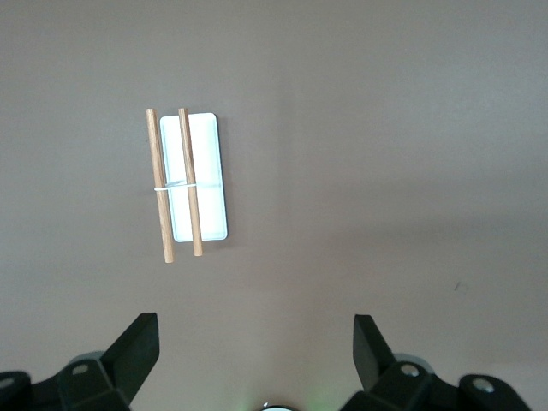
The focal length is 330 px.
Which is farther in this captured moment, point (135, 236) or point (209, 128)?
point (135, 236)

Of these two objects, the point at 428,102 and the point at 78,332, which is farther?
the point at 78,332

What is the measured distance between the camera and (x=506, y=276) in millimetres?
645

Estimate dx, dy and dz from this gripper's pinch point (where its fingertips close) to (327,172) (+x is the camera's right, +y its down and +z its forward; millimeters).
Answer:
(106, -132, 464)

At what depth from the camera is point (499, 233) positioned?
0.632m

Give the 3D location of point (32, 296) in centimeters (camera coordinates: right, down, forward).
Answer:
(-52.0, 18.6, 69.9)

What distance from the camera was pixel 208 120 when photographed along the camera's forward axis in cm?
61.7

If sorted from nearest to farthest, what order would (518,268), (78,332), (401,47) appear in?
(401,47) → (518,268) → (78,332)

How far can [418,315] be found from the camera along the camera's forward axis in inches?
26.24

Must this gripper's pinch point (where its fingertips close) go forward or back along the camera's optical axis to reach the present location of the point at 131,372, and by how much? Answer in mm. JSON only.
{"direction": "back", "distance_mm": 41}

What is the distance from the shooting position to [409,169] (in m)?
0.620

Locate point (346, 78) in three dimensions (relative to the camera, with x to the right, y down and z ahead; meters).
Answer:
(0.126, -0.237, 0.599)

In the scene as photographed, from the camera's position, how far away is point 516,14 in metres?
0.570

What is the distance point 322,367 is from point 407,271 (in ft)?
0.885

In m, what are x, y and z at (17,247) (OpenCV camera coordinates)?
(-0.537, 0.079, 0.682)

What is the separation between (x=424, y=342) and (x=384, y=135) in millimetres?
426

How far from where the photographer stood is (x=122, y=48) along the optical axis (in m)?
0.608

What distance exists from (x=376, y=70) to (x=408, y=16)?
10.4 centimetres

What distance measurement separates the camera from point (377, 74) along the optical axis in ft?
1.954

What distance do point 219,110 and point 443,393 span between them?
1.944 ft

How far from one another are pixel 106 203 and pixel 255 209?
0.299m

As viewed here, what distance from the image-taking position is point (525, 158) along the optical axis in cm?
60.8

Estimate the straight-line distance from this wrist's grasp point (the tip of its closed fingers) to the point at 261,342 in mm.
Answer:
570

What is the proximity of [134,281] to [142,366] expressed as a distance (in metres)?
0.605

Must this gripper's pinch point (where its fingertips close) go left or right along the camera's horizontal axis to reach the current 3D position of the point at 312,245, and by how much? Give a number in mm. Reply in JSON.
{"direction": "right", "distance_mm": 80}

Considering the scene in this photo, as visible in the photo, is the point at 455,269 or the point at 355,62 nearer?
the point at 355,62

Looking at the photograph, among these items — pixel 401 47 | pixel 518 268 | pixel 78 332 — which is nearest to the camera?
pixel 401 47
